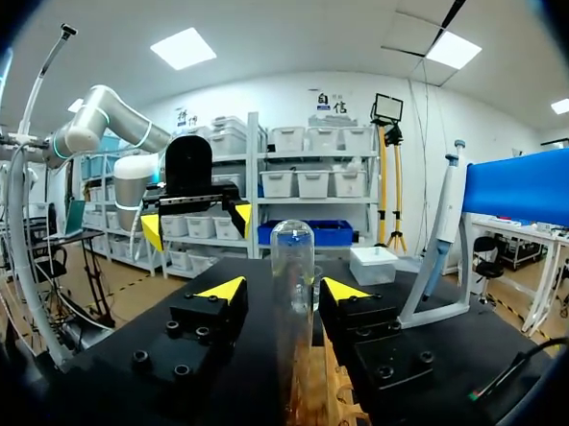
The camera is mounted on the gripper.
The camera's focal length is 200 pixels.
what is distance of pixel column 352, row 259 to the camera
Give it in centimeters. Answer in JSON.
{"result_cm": 53.6}

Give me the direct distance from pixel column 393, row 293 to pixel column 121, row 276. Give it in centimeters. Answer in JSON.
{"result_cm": 285.6}

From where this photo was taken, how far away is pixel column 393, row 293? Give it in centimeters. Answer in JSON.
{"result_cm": 39.1}

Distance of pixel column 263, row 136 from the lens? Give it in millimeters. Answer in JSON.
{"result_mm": 2157}

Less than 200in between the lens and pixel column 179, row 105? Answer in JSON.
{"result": true}

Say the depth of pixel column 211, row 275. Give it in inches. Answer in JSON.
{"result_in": 21.2}

